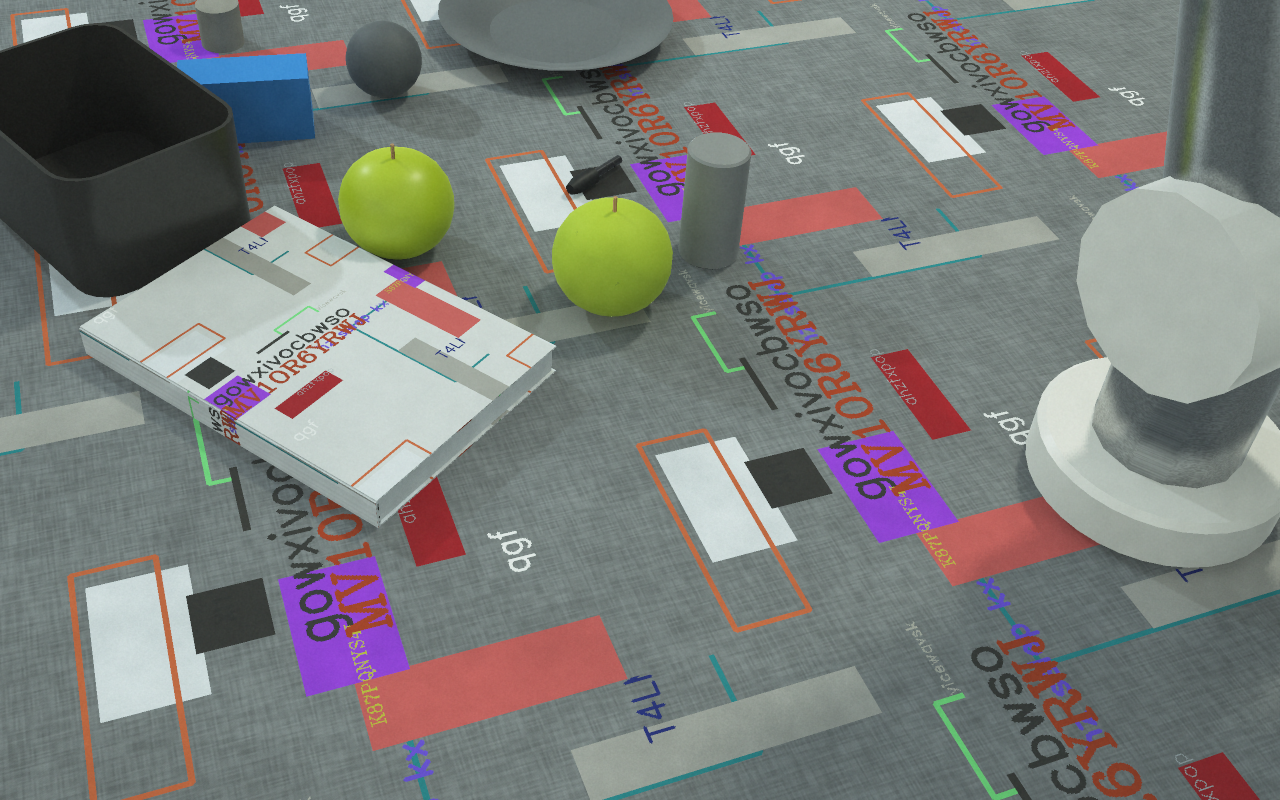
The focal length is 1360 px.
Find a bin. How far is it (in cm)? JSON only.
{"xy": [100, 127], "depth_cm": 97.4}
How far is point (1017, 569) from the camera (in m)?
0.728
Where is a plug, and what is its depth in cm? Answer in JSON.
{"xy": [591, 176], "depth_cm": 96.1}
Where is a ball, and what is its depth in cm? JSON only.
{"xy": [383, 59], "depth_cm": 100.1}
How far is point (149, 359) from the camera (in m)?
0.781
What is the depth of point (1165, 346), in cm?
66.5
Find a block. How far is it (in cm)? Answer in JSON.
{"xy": [260, 94], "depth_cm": 96.2}
